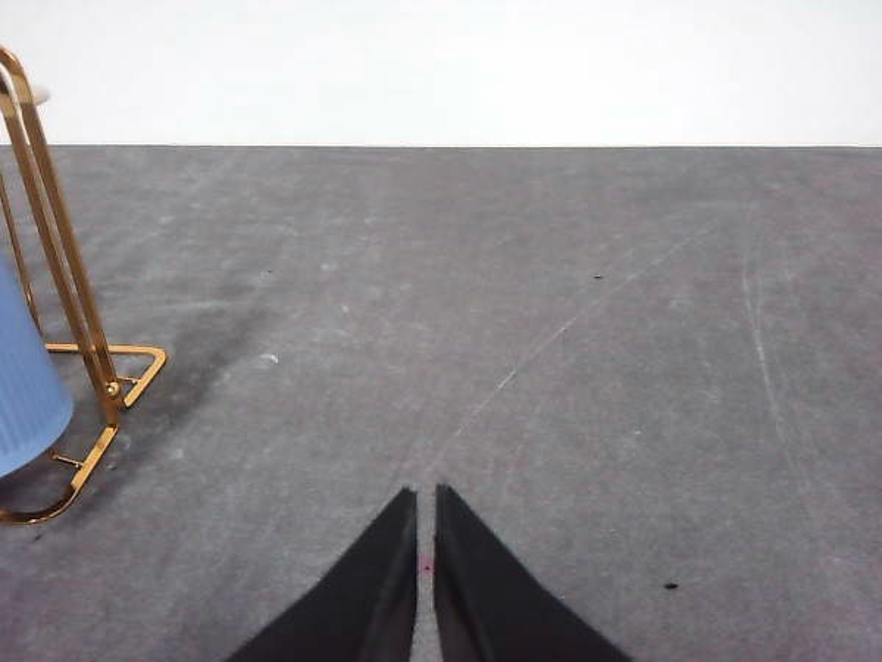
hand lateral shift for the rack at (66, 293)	15.2 centimetres to the left
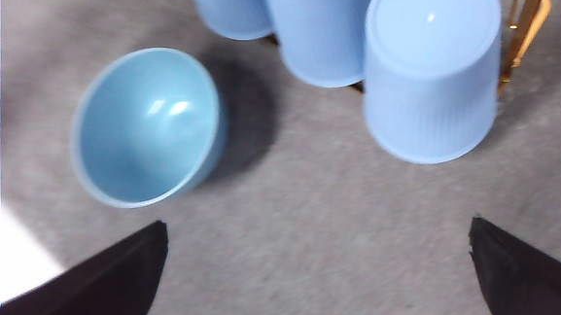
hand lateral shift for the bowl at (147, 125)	14.5 centimetres to the left
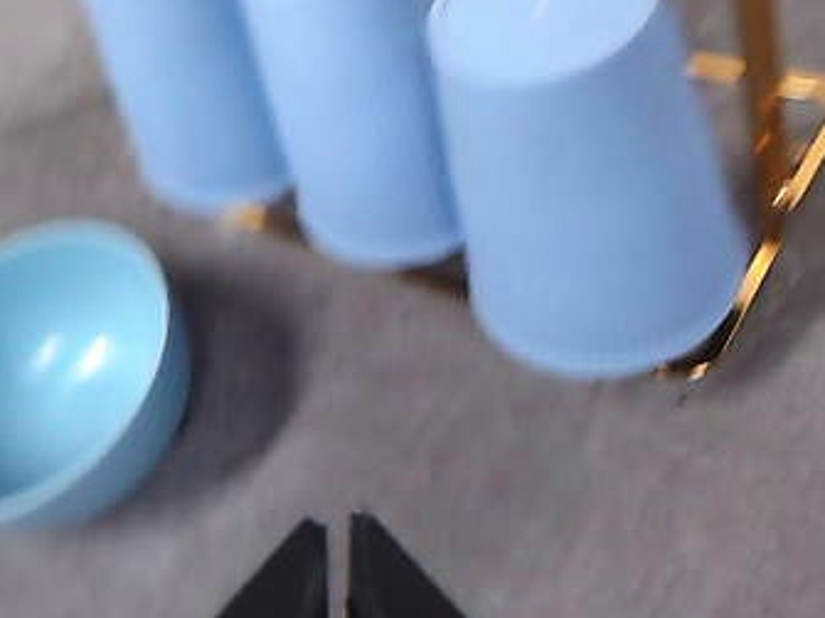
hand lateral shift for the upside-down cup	6.0 centimetres to the right
